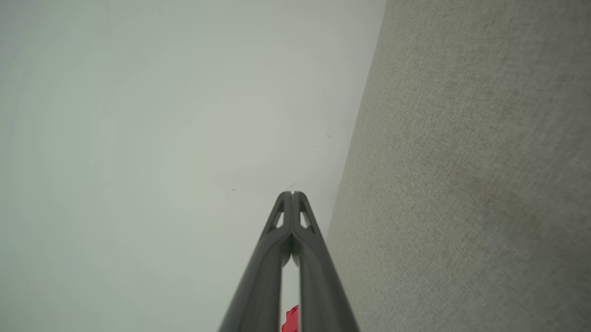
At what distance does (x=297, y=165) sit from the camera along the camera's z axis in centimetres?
57.1

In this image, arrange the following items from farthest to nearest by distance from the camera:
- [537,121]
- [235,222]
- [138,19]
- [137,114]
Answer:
1. [235,222]
2. [137,114]
3. [138,19]
4. [537,121]

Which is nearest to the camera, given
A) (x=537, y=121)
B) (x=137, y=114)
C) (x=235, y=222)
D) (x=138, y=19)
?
(x=537, y=121)

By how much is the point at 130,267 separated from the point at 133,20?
0.608 metres

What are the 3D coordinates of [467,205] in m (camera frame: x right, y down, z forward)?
(0.112, 0.026, 0.142)

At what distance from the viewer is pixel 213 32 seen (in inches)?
17.74

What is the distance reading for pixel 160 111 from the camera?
0.490m

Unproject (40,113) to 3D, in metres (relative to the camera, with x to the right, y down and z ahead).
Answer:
(-0.529, -0.108, 0.455)

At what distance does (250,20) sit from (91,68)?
331 mm

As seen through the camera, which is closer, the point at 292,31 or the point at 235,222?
the point at 292,31

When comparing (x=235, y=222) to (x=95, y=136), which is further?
(x=235, y=222)

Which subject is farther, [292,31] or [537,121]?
[292,31]

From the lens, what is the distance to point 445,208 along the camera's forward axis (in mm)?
160

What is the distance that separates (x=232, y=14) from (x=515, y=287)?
1.780ft

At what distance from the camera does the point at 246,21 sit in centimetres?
45.2

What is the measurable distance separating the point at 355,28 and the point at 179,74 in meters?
0.376

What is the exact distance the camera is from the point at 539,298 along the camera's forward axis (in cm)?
9.9

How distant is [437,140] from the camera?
17.6 centimetres

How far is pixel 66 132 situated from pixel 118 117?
122mm

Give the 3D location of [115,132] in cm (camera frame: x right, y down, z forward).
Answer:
(-38.6, -7.2, 49.1)

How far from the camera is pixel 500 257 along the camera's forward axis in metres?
0.118

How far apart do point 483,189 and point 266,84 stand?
446 millimetres

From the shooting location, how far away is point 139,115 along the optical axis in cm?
48.8
